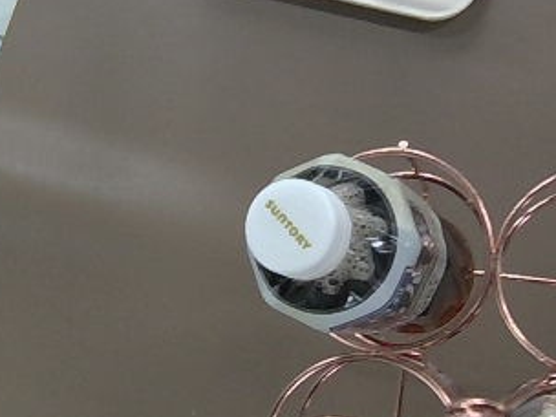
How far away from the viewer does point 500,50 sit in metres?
0.598

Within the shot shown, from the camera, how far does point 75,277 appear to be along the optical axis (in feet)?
2.099

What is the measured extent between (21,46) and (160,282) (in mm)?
213

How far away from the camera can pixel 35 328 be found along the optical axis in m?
0.640

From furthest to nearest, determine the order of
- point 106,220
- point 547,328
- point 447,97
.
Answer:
point 106,220 → point 447,97 → point 547,328

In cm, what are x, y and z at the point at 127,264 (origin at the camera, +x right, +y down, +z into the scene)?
(-10.8, 4.1, 63.3)

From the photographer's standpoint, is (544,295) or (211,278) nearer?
(544,295)

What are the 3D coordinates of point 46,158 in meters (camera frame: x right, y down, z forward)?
(-0.170, -0.037, 0.659)

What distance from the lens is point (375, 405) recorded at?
22.85 inches

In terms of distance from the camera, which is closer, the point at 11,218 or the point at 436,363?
the point at 436,363

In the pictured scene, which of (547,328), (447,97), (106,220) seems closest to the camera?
(547,328)

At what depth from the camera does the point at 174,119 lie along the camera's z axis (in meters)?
0.642

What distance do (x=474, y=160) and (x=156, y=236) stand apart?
0.236m

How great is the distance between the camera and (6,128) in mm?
669

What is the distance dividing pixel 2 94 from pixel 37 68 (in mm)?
33

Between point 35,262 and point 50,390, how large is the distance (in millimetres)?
93

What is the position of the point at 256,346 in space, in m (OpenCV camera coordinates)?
(-0.015, 0.097, 0.604)

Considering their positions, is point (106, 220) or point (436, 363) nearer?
point (436, 363)

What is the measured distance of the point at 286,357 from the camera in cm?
59.9

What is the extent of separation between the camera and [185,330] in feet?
2.023

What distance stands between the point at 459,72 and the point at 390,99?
5.4cm

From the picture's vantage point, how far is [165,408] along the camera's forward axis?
24.06 inches

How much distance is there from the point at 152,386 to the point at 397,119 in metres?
0.258
